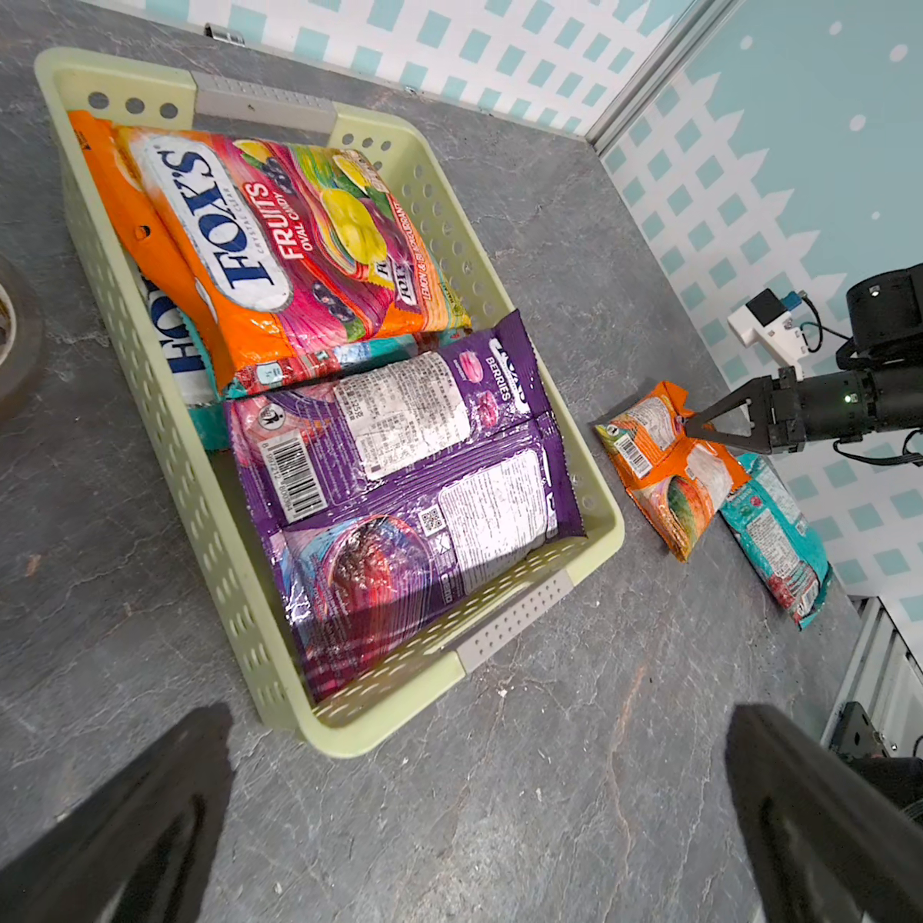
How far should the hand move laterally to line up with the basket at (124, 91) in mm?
161 millimeters left
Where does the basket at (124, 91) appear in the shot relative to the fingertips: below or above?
Above
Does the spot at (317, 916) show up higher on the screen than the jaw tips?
No
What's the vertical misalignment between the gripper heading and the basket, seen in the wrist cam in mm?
118 millimeters up
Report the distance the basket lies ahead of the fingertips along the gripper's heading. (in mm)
Roughly 219 millimeters
